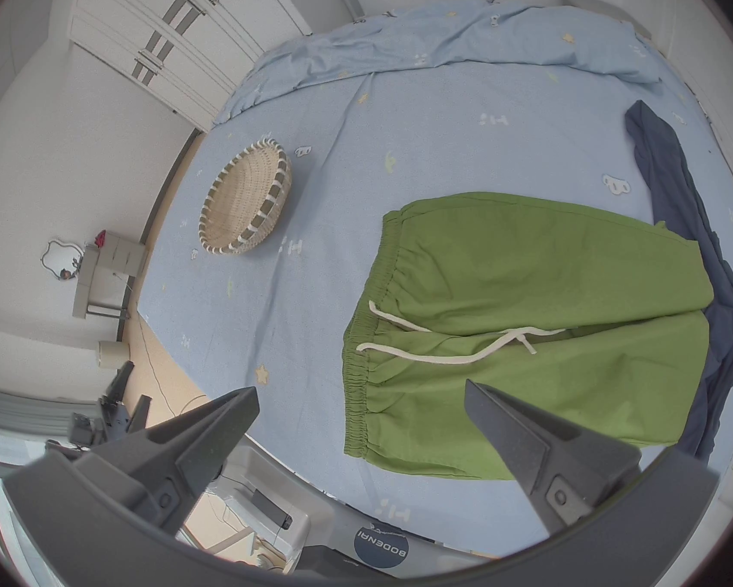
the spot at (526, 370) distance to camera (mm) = 205
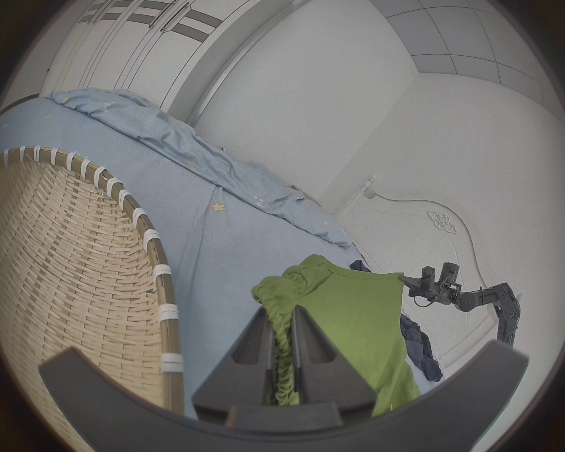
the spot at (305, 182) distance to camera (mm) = 1680
